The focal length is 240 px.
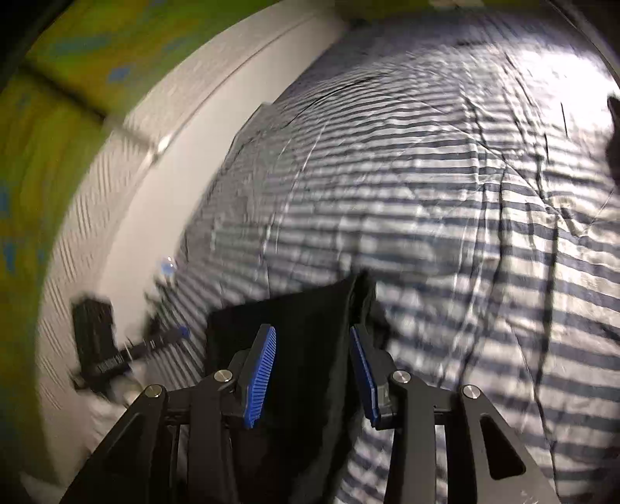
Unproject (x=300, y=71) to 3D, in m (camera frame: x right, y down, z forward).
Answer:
(-0.041, -0.860, 0.779)

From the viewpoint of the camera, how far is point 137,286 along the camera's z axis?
0.58 m

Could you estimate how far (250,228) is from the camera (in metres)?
0.40

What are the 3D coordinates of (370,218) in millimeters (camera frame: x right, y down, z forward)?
(64, -54, 246)

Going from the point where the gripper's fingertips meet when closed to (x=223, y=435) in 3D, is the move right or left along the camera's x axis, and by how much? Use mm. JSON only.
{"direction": "left", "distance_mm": 25}

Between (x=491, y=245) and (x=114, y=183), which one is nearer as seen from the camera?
(x=491, y=245)

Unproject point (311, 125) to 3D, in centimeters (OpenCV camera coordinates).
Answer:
(0.3, -29.7, 43.5)

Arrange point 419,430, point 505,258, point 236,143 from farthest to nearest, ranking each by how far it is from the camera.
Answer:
point 236,143 → point 505,258 → point 419,430

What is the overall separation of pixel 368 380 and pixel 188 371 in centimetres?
40.5

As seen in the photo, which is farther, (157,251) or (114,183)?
(157,251)

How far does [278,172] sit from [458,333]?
1.313ft

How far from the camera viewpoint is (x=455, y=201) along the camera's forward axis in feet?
0.62

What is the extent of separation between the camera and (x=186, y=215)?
0.66m

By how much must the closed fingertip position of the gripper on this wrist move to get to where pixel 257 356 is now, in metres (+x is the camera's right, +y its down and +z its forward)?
(-0.022, -0.002, -0.039)

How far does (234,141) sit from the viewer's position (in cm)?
70.0

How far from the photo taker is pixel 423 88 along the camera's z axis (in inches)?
10.74

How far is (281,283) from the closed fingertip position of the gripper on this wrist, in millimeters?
172

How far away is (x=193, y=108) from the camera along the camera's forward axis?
1.737 feet

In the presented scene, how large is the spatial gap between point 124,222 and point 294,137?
50.5cm

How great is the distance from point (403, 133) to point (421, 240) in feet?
0.55

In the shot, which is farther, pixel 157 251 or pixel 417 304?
pixel 157 251

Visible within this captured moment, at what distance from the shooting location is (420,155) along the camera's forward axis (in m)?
0.23

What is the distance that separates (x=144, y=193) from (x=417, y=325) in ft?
2.32

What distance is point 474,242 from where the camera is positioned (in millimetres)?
164

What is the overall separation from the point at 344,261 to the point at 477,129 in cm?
22.6

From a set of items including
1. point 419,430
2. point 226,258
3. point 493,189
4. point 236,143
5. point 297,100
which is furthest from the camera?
point 236,143

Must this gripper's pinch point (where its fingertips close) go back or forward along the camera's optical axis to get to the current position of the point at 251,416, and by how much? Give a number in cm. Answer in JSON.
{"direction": "back", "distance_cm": 6.6}
